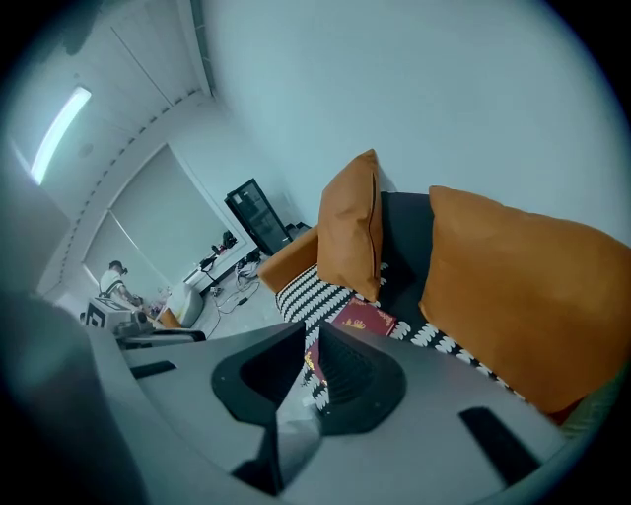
Question: depth check: pixel <329, 351> beyond pixel <419, 311>? (Y/N)
Answer: N

Question: Could you estimate how far the book at pixel <365, 319> is from the camera, in m? Answer in a sentence.
Answer: From the viewpoint of this photo, the book at pixel <365, 319> is 0.421 metres away.

Question: Estimate how far from the lens pixel <286, 166> is. Measure in m. Answer in a sentence.
Answer: The distance between the camera and pixel <286, 166> comes out to 1.288 metres.

Question: Estimate how far the book at pixel <365, 319> lies from pixel <349, 359> in the physical scene. Measure in m. Answer in a sentence.
Answer: The real-world distance between pixel <349, 359> and the book at pixel <365, 319> is approximately 0.405 metres.

Question: how much farther is pixel <219, 180> compared to pixel <365, 200>
Measure in m. Answer in a sentence.
Answer: In this image, pixel <219, 180> is behind pixel <365, 200> by roughly 1.446 metres.

